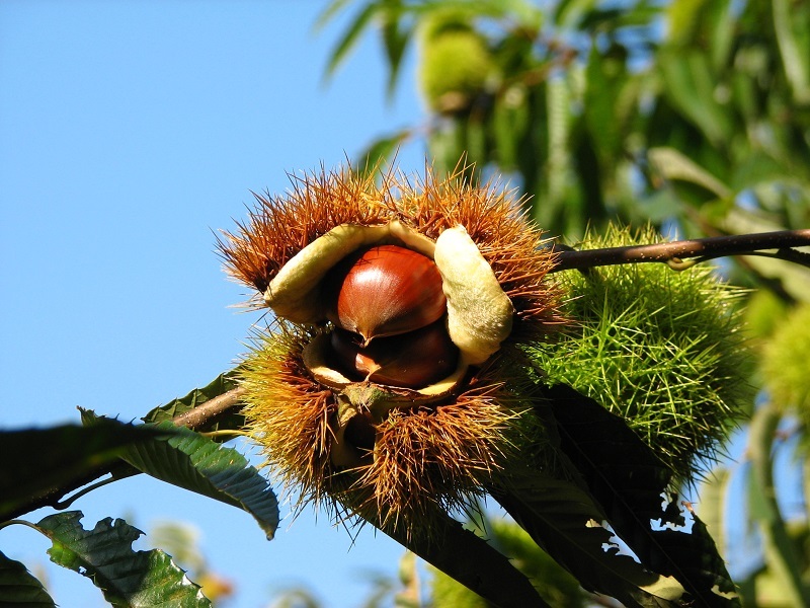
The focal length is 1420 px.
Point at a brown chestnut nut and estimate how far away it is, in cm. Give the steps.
Position in the image: (398, 357)
Edges: (335, 357), (458, 357)
Apparent span = 458 - 335 = 123 px
True span ~ 2.9 cm
Distance from the camera = focal length * true span / apparent span = 1420 * 2.9 / 123 = 33.5 cm
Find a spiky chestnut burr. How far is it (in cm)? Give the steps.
Position in the image: (391, 415)
Edges: (391, 175), (391, 522)
Apparent span = 522 - 175 = 347 px
True span ~ 8.2 cm
Distance from the camera = focal length * true span / apparent span = 1420 * 8.2 / 347 = 33.6 cm
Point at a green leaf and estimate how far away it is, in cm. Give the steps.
Position in the image: (204, 471)
Edges: (82, 412), (276, 506)
Apparent span = sqrt((276 - 82)**2 + (506 - 412)**2) = 216 px
True span ~ 5.0 cm
Distance from the camera = focal length * true span / apparent span = 1420 * 5.0 / 216 = 32.9 cm
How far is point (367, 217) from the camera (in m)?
0.34
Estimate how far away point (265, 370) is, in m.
0.35
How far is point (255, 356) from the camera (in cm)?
35.3
